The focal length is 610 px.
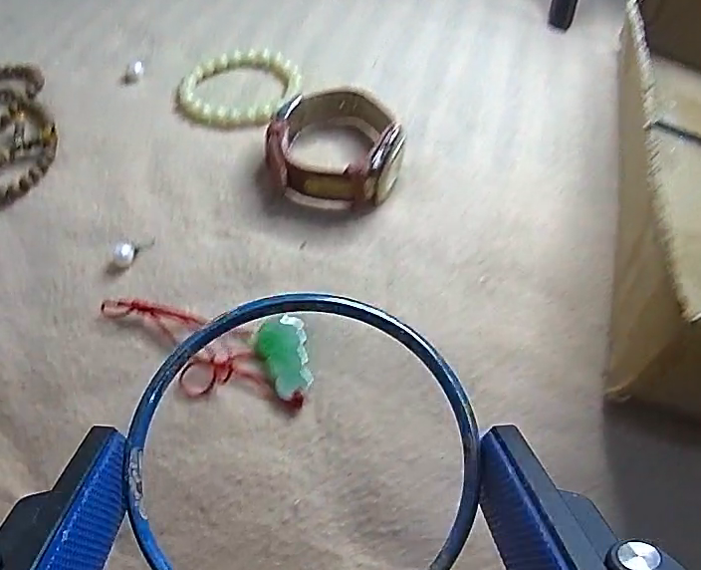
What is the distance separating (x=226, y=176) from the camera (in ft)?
0.853

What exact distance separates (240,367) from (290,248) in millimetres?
54

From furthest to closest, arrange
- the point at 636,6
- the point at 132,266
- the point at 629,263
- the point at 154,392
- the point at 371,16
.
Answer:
the point at 371,16
the point at 636,6
the point at 132,266
the point at 629,263
the point at 154,392

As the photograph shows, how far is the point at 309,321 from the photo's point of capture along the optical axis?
22.2cm

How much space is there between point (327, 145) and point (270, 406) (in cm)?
12.6

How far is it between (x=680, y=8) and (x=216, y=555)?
374 millimetres

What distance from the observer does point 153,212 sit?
9.71 inches

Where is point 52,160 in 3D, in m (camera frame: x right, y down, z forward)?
(-0.141, -0.059, 0.262)

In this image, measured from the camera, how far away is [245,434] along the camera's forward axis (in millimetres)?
198

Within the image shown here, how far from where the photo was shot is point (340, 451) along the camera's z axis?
19.7 cm

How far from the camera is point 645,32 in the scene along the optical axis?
0.327 m

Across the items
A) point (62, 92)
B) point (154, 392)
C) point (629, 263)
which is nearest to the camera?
point (154, 392)

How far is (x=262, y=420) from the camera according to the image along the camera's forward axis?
201 millimetres

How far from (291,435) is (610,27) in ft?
1.112

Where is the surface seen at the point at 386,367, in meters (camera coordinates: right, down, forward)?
(0.013, 0.029, 0.214)

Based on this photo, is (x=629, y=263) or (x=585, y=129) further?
(x=585, y=129)

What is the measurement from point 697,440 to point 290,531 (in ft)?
0.504

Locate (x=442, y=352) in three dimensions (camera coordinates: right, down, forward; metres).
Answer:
(0.033, 0.024, 0.218)

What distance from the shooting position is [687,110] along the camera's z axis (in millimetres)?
300

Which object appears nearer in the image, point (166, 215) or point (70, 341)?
point (70, 341)

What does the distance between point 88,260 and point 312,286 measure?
3.61 inches

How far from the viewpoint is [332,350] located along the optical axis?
0.712ft

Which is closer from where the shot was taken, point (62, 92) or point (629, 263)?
point (629, 263)
